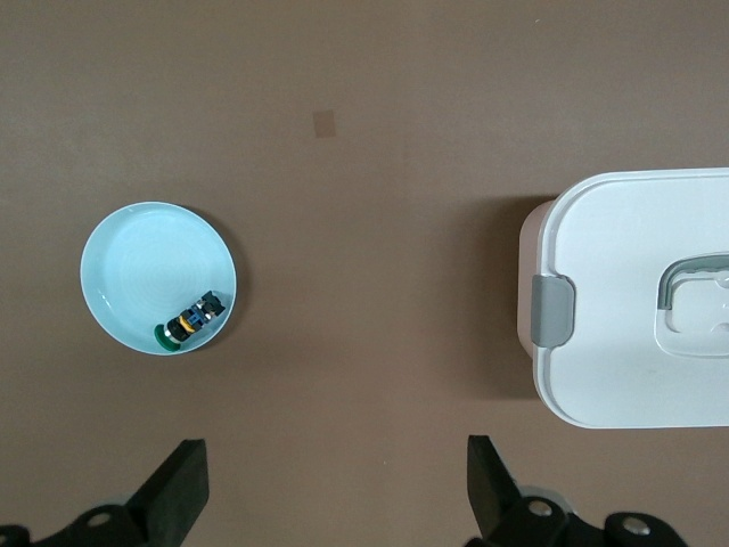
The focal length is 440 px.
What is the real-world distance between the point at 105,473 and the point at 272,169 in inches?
18.01

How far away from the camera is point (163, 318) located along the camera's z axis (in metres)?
0.541

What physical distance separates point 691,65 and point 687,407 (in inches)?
15.08

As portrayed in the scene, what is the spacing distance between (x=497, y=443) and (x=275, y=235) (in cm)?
39.0

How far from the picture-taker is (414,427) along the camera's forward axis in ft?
1.872

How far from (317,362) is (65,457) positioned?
14.14 inches

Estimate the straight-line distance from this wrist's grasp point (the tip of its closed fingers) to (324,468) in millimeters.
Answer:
459

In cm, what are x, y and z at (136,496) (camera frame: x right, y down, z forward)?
(-6.2, 5.8, 11.6)

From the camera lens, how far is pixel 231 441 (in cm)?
57.3

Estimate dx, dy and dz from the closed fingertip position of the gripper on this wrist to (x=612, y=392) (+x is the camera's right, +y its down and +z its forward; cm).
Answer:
(23.3, 4.2, 23.4)

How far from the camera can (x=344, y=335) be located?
1.807 feet

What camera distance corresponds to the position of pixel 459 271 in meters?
0.538

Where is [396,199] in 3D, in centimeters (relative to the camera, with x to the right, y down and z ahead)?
(3.4, -9.3, 52.4)

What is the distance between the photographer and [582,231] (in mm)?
377

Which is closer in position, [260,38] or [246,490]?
[260,38]

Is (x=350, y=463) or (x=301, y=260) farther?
(x=350, y=463)

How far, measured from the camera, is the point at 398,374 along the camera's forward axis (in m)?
0.559

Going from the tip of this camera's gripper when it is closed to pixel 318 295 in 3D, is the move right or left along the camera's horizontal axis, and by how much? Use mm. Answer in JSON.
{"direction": "left", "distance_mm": 50}

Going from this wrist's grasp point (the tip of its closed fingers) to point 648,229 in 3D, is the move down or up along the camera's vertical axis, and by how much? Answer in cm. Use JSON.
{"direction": "up", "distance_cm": 10.4}

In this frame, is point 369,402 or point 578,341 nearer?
point 578,341

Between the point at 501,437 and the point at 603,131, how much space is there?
1.300ft

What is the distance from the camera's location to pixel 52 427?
1.867 ft

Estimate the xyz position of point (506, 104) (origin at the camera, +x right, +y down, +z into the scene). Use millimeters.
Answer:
(160, -201, 507)

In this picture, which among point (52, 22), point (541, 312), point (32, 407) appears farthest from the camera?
point (32, 407)

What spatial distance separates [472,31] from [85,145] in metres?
0.465

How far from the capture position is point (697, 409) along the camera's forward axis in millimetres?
400

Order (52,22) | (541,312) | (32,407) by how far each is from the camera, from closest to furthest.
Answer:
(541,312) → (52,22) → (32,407)
